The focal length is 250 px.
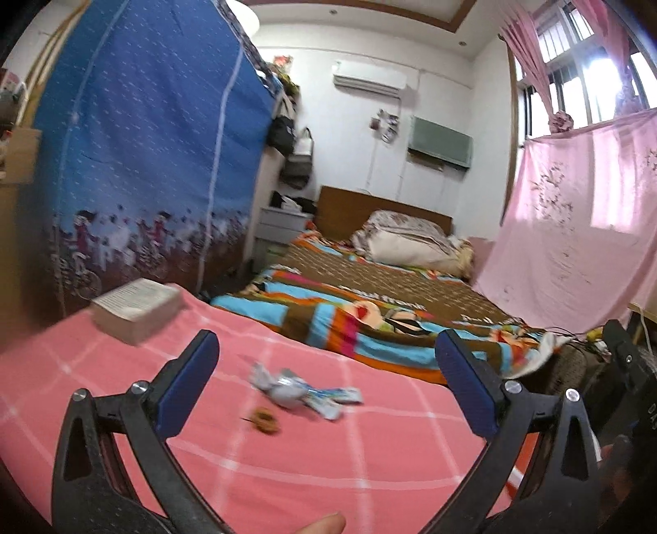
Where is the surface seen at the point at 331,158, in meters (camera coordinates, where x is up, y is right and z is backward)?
(1.086, 0.078, -2.493)

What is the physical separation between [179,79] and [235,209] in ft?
2.99

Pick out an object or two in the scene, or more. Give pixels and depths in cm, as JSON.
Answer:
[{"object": "small brown scrap", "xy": [265, 420], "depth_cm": 19.6}, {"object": "crumpled silver-and-blue wrapper", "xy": [302, 390], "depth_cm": 22.7}, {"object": "pink-covered bench", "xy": [370, 473], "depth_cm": 15.6}]

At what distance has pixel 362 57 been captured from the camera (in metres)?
2.21

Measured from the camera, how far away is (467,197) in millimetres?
2277

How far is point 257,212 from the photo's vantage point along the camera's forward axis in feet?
6.79

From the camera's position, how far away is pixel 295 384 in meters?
0.25

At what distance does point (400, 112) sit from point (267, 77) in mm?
1587

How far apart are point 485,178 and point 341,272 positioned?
1.74 m

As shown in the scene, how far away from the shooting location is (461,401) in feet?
0.24

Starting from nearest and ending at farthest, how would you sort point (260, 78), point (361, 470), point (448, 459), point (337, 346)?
point (361, 470), point (448, 459), point (337, 346), point (260, 78)

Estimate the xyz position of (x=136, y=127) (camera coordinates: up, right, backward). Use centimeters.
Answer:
(42.0, -58.1, -54.0)

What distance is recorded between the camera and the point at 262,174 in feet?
6.48

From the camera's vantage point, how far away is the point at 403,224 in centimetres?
207.4

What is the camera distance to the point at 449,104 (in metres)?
2.24

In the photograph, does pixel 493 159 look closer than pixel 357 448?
No

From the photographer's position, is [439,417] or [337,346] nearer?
[439,417]

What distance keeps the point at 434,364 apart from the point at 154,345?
0.63m
